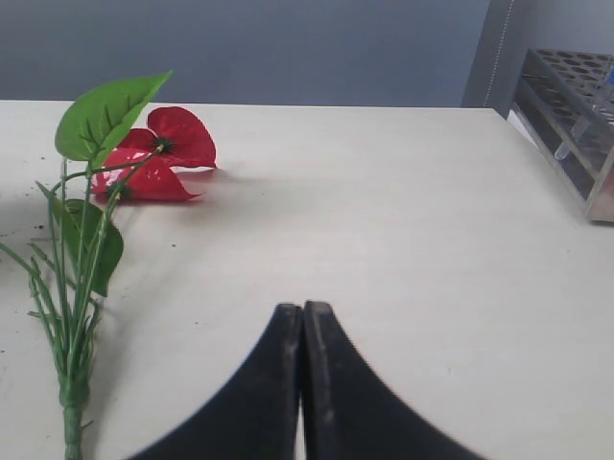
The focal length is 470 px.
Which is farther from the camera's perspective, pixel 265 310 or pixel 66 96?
pixel 66 96

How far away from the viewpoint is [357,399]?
0.074 meters

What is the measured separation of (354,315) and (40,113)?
494 millimetres

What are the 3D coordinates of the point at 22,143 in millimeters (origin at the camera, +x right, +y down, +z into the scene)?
(-323, -77, 544)

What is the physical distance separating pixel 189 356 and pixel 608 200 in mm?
408

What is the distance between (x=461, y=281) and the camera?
39.7 centimetres

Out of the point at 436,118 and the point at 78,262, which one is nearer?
the point at 78,262

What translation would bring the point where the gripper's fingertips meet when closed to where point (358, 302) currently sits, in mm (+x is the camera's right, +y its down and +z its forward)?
(42, 40, 251)

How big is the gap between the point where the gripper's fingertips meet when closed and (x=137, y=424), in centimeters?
21.1

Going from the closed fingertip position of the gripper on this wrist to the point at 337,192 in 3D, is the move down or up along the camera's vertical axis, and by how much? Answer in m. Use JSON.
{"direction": "up", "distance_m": 0.051}

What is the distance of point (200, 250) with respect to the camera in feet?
1.343

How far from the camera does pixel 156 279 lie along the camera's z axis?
14.91 inches

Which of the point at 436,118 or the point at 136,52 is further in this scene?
the point at 136,52

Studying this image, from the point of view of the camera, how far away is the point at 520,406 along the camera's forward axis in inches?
12.03

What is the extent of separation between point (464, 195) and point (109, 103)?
1.172 ft

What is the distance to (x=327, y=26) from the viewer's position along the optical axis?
96.0cm

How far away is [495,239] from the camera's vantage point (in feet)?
1.467

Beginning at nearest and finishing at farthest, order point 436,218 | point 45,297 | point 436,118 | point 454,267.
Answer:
1. point 45,297
2. point 454,267
3. point 436,218
4. point 436,118

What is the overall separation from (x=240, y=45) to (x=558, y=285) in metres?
0.754

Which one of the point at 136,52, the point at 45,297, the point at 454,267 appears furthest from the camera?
the point at 136,52

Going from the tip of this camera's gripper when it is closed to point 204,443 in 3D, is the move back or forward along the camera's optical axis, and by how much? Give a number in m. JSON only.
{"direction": "back", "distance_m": 0.058}

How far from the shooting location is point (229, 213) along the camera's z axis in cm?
45.7

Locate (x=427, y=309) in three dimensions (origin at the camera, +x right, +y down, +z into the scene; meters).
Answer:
(0.095, 0.077, 0.370)

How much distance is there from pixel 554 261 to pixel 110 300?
0.376 m

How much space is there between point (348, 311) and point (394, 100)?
812mm

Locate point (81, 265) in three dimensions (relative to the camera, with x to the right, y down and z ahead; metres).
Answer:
(-0.166, 0.041, 0.352)

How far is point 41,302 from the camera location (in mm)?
353
